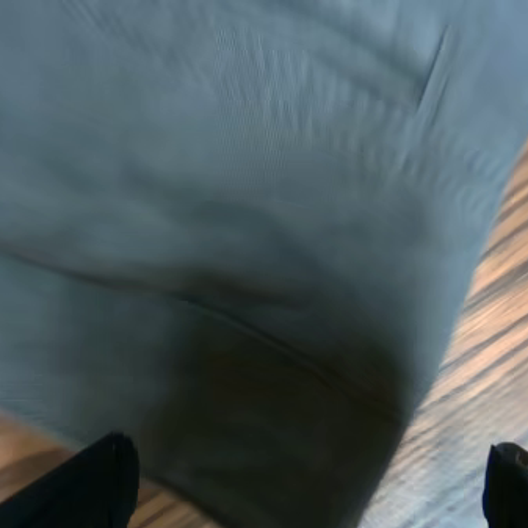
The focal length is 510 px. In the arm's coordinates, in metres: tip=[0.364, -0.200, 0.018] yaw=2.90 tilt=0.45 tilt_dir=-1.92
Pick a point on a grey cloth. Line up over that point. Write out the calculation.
Grey cloth: pixel (159, 193)
Where the gripper would land: (305, 426)
Error right in the picture ≈ -0.034 m
Error up in the picture ≈ 0.053 m
Picture right, in the arm's axes = (cos(yaw), sin(yaw)) = (cos(2.90), sin(2.90)) = (-0.971, 0.239)
Picture up, in the arm's axes = (-sin(yaw), cos(yaw)) = (-0.239, -0.971)
Move = error right * picture right + error up * picture up = -0.034 * (-0.971, 0.239) + 0.053 * (-0.239, -0.971) = (0.020, -0.060) m
New position = tip + move = (0.364, -0.200) + (0.020, -0.060) = (0.384, -0.260) m
Length of the move = sqrt(0.020^2 + (-0.060)^2) = 0.063 m
Lined up before moving (within 0.02 m)? 0.063 >= 0.02, so no
